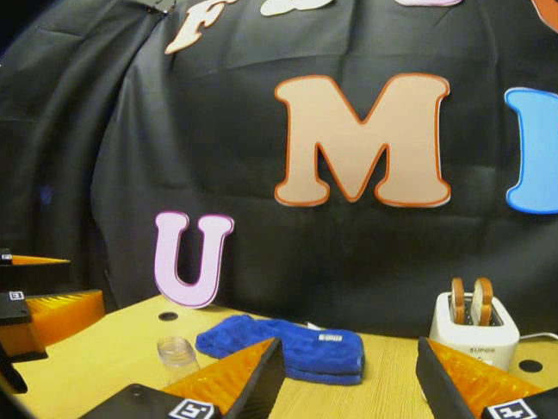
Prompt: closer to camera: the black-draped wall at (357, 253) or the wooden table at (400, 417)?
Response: wooden table

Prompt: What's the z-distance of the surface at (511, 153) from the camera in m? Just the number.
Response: 0.402

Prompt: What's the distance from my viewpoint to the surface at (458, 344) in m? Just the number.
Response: 0.257

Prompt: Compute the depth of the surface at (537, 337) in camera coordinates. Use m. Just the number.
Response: 0.354

